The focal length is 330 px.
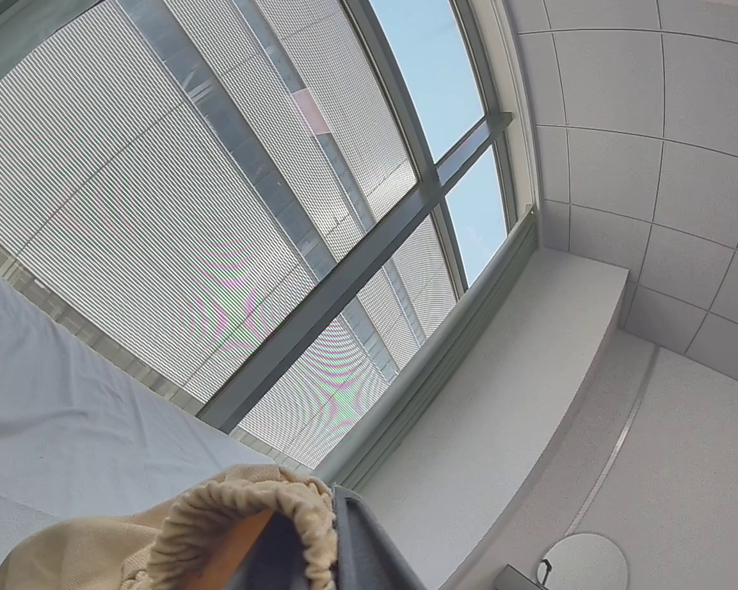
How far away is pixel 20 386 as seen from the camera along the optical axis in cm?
35.3

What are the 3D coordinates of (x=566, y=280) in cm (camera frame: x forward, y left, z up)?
(248.8, -157.3, 13.2)

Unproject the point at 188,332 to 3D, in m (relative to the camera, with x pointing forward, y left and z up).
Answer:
(1.131, 0.682, -0.137)

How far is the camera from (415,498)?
1.76 metres

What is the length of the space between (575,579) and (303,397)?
222.6 centimetres

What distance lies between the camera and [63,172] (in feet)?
2.25

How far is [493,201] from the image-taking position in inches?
96.05

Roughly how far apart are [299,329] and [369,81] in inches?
47.27

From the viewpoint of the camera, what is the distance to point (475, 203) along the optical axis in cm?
226.1

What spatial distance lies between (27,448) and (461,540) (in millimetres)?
1962

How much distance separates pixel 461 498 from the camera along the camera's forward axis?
1694 mm

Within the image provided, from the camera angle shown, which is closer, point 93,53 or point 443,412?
point 93,53

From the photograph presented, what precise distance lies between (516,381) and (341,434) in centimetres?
119.6

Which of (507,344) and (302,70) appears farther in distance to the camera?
(507,344)

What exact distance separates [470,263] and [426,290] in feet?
1.80

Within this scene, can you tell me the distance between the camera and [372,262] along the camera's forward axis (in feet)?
5.12

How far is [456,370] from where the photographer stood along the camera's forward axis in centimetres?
228.2

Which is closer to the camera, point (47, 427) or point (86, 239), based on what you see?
point (47, 427)

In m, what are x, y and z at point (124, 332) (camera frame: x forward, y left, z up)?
(0.948, 0.842, -0.120)

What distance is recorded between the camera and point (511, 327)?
2389mm

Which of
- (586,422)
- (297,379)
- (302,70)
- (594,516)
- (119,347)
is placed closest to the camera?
(119,347)

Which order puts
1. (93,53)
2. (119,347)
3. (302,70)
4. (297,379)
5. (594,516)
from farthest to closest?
(594,516)
(297,379)
(302,70)
(119,347)
(93,53)

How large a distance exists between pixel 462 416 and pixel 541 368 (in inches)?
24.79
